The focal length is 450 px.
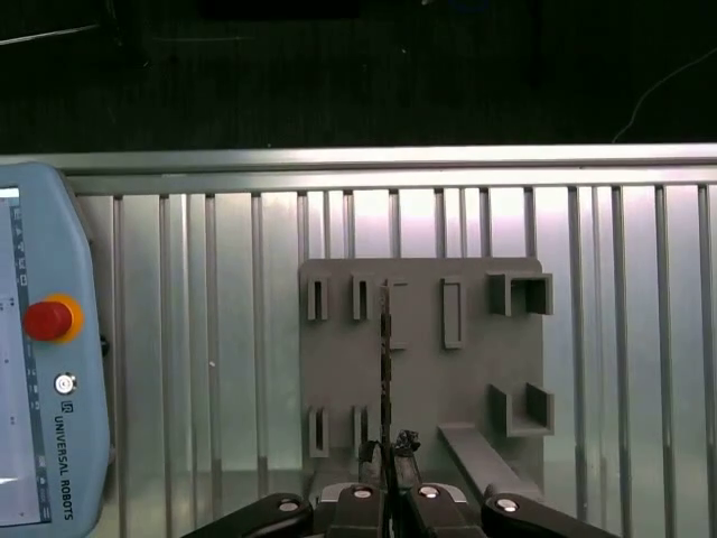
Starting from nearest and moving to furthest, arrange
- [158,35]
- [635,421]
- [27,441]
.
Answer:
[27,441] → [635,421] → [158,35]

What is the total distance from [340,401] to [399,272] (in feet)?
0.394

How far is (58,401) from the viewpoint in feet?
1.098

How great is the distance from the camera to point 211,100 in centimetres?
118.0

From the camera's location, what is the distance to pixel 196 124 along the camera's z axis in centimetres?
117.6

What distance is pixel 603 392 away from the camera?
388 mm

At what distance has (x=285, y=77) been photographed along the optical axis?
118.8 cm

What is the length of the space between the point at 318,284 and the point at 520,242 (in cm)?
17.9

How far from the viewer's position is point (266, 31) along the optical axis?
1191 millimetres

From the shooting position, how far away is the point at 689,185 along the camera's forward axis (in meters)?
0.393

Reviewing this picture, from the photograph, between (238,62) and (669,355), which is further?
(238,62)

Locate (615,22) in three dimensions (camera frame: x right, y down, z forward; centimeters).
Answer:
(71.5, -69.7, 121.3)

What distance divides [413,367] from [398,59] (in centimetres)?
106.1

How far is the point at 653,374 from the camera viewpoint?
1.279 feet

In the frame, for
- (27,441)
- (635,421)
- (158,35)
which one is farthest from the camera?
(158,35)

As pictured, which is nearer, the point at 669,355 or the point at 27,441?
the point at 27,441

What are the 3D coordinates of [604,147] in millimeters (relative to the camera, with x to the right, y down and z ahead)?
(219, -113, 390)

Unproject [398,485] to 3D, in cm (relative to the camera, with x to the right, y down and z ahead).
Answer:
(1.2, 6.1, 12.8)

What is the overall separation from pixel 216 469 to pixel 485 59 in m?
1.216

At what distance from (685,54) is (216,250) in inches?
57.12

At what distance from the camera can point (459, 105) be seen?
120.0cm

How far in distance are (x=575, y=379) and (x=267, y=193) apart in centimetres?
31.4
